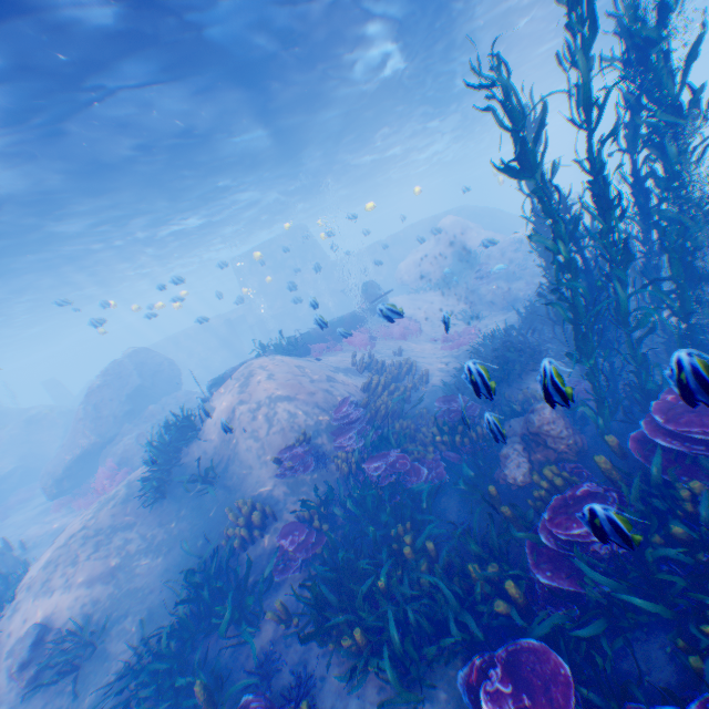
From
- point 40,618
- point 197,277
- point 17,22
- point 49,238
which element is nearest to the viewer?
point 17,22

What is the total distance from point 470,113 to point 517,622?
33.0 meters

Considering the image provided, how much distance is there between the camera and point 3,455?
931 inches

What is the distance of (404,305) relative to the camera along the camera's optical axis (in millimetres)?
22844

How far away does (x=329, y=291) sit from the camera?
116 feet

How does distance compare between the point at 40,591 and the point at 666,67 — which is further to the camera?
the point at 40,591

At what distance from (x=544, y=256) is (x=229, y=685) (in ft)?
37.3

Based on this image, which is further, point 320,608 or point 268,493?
point 268,493

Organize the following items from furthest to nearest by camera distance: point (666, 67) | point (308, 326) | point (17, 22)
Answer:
1. point (308, 326)
2. point (17, 22)
3. point (666, 67)

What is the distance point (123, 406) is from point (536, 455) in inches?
826

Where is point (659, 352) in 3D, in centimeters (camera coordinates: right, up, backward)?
(768, 4, -892)

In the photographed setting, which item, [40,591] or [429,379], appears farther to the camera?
[429,379]

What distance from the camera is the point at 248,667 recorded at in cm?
627

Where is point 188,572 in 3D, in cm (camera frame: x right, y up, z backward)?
(-363, -477, -777)

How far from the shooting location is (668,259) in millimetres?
6008

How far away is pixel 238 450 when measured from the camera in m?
10.5

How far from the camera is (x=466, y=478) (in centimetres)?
845

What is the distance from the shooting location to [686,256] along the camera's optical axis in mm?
6598

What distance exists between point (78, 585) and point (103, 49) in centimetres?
1318

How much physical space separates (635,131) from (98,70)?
12586 millimetres

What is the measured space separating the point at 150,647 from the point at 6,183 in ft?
50.1

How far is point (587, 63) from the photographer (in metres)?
5.15

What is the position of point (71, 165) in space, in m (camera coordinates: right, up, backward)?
(-10.32, 6.89, -12.93)
